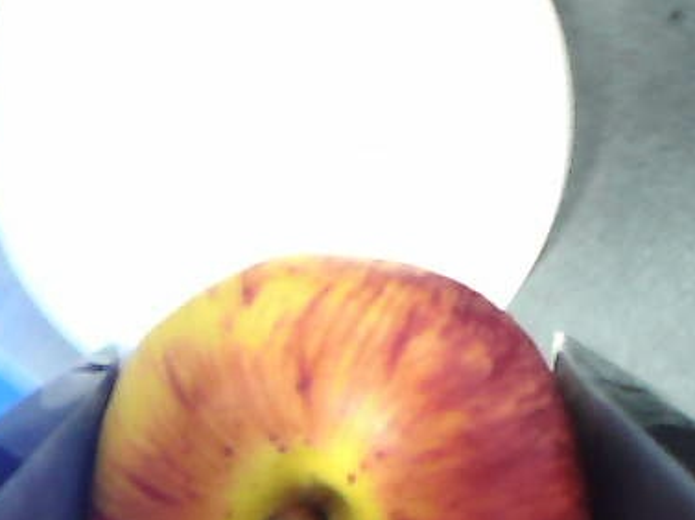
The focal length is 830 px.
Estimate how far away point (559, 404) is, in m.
0.102
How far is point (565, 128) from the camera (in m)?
0.275
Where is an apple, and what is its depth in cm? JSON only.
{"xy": [338, 471], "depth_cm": 9.0}
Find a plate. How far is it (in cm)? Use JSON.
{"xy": [275, 65], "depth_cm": 30.1}
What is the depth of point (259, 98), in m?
0.303
